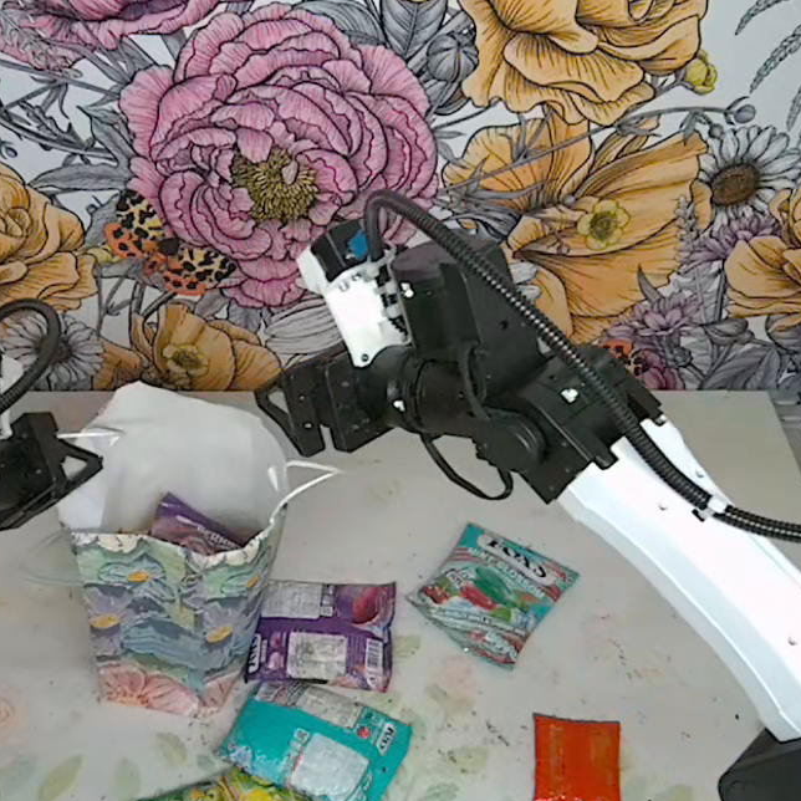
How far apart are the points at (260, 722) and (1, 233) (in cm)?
62.8
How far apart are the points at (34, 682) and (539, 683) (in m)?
0.523
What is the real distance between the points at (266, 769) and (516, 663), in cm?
28.7
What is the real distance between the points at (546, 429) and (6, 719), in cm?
67.6
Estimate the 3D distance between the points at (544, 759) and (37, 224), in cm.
79.9
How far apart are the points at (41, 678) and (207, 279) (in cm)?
49.6
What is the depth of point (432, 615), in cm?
100.4
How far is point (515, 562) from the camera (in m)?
1.044
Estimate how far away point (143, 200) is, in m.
1.057
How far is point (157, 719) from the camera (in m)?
0.951
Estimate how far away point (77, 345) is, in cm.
121.3
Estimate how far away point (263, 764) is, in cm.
87.1
